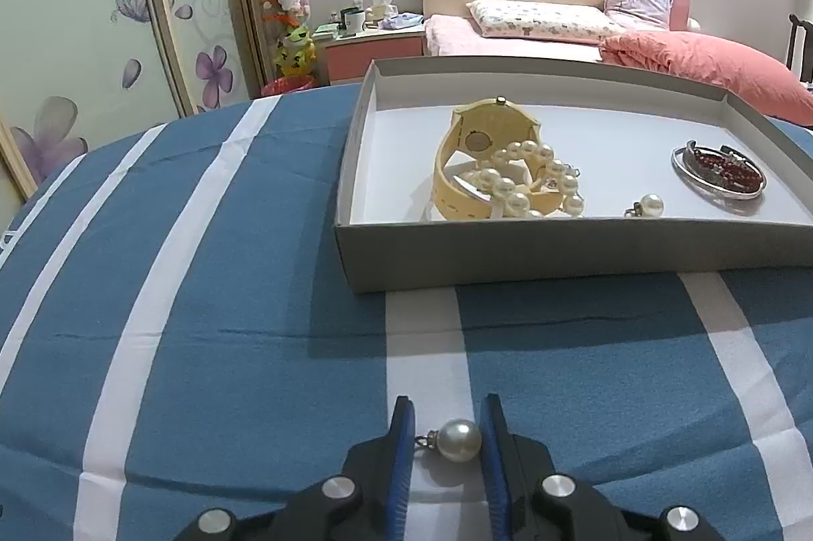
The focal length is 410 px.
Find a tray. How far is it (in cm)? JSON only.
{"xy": [618, 124], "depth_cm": 26.6}
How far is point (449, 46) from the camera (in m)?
1.305
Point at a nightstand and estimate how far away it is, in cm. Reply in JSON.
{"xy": [347, 58], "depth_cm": 152.3}
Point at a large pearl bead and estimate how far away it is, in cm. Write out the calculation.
Position in the image: (458, 440)
Edges: (443, 456), (475, 425)
Size in the image = sqrt((475 - 443)**2 + (456 - 425)**2) = 45 px
Actual size ~ 1.3 cm
Distance = focal length * actual size / size in the image = 410 * 1.3 / 45 = 11.8 cm
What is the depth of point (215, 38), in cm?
121.2
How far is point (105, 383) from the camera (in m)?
0.132
